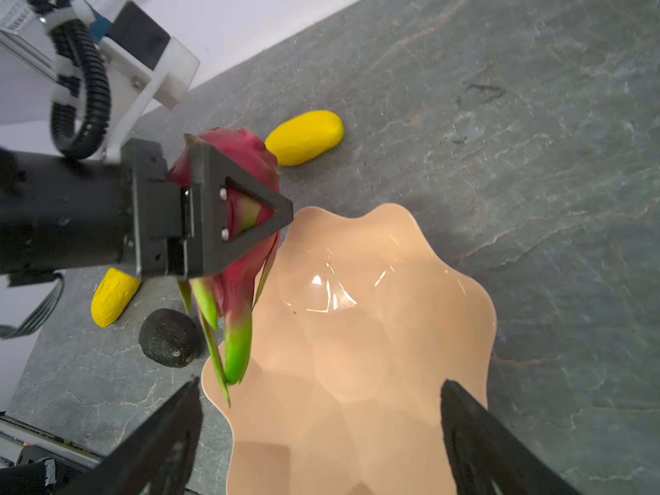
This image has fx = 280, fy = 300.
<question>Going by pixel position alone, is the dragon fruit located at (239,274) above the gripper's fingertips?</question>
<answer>Yep.</answer>
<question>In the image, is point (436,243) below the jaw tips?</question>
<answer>Nope.</answer>
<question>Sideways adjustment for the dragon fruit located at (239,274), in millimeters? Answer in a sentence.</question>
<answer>Lining my fingers up with the dragon fruit located at (239,274) takes a sideways move of 54 mm left.</answer>
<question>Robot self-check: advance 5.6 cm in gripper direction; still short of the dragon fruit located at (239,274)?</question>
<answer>Yep.</answer>
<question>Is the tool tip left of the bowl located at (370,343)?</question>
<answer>Yep.</answer>
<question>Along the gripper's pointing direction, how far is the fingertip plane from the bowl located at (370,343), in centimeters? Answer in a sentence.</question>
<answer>The gripper's remaining advance to be level with the bowl located at (370,343) is 13.4 cm.</answer>
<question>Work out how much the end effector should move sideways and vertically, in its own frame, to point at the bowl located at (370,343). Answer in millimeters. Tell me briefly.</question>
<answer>Move the gripper 51 mm right and 116 mm down.</answer>
